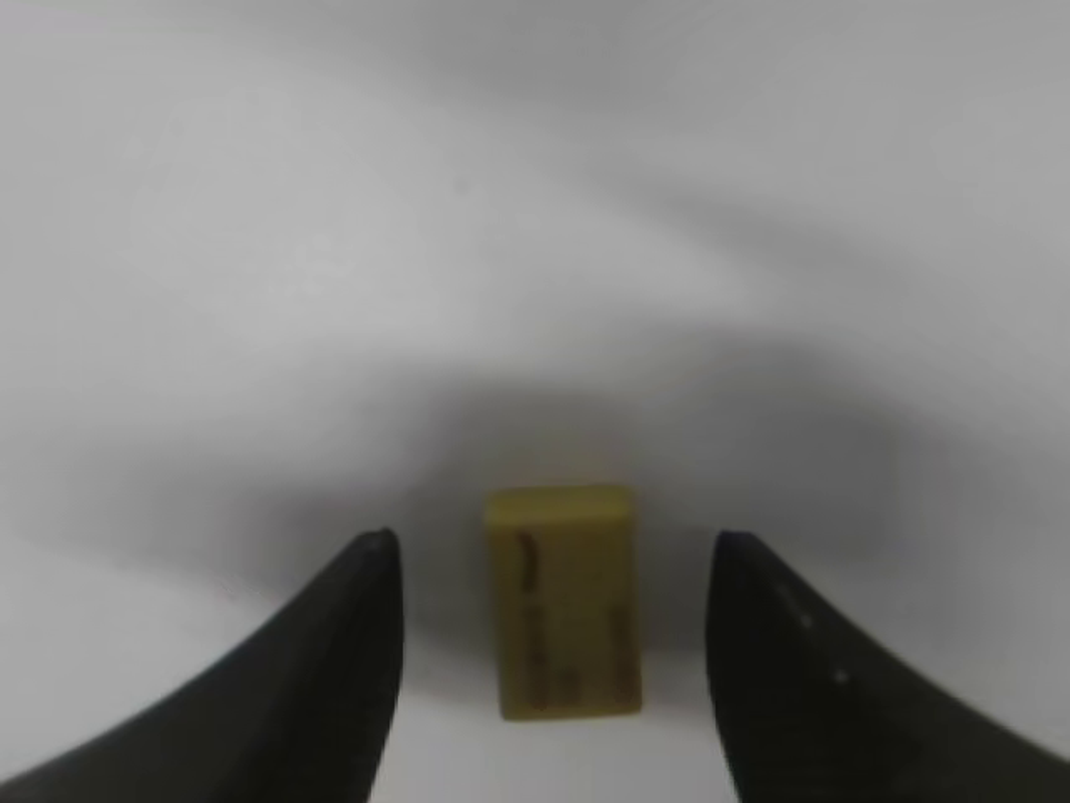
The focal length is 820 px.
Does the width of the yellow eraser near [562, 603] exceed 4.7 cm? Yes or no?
No.
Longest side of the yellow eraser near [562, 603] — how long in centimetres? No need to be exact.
3 cm.
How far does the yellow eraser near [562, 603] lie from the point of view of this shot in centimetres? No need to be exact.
12 cm.
